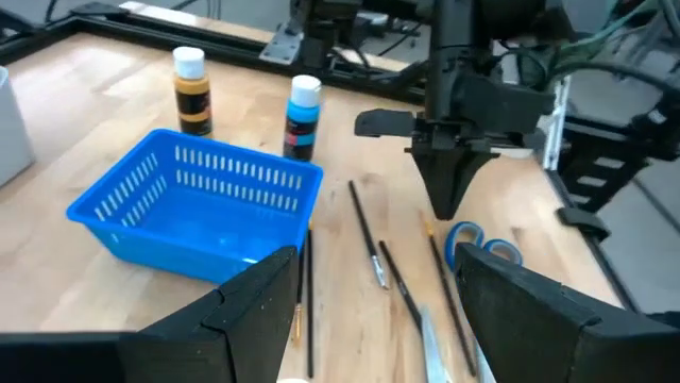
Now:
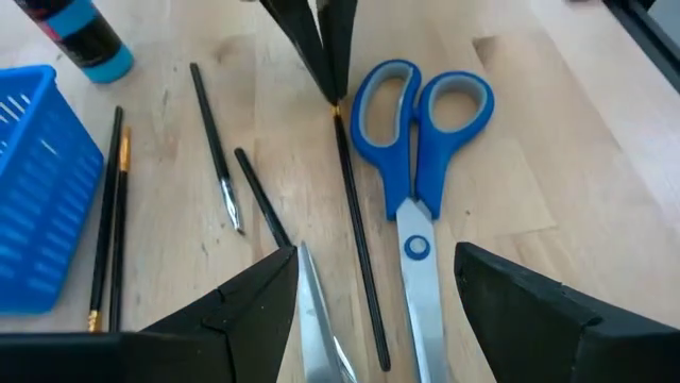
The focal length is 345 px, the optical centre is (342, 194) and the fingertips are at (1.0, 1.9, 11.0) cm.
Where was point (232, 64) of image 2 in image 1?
[372, 189]
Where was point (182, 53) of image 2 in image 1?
[340, 172]
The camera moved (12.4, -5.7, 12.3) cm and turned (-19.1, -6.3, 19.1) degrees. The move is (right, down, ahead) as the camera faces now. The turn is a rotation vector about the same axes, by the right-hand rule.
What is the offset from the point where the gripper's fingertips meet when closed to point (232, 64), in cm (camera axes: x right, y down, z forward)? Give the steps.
In image 1: (372, 189)
Lens distortion: small
With the camera's turn undone = (372, 189) rotated by (19.1, 6.3, -19.1) degrees = (390, 53)
Disparity in x = 390 - 232 = 158 px
Pixels from centre = 390 - 342 = 48 px
Depth = (focal length × move right - pixels from centre × move ahead) / disparity = (345 × 12.4 - 48 × 12.3) / 158 = (4278 - 590.4) / 158 = 3687.6 / 158 = 23.3 cm
Right of the camera ≈ -7.6 cm
Down from the camera ≈ -8.9 cm
Offset = (right, down, depth) - fingertips = (-7.6, -8.9, 23.3) - (1.0, 1.9, 11.0) = (-8.6, -10.8, 12.3) cm
Between the fingers? no
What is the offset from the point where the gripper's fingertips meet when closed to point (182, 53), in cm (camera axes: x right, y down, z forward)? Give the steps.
In image 1: (340, 172)
Lens distortion: small
With the camera's turn undone = (340, 172) rotated by (19.1, 6.3, -19.1) degrees = (351, 47)
Disparity in x = 351 - 182 = 169 px
Pixels from centre = 351 - 342 = 9 px
Depth = (focal length × move right - pixels from centre × move ahead) / disparity = (345 × 12.4 - 9 × 12.3) / 169 = (4278 - 110.7) / 169 = 4167.3 / 169 = 24.7 cm
Right of the camera ≈ -11.6 cm
Down from the camera ≈ -10.2 cm
Offset = (right, down, depth) - fingertips = (-11.6, -10.2, 24.7) - (1.0, 1.9, 11.0) = (-12.6, -12.1, 13.7) cm
Between the fingers? no
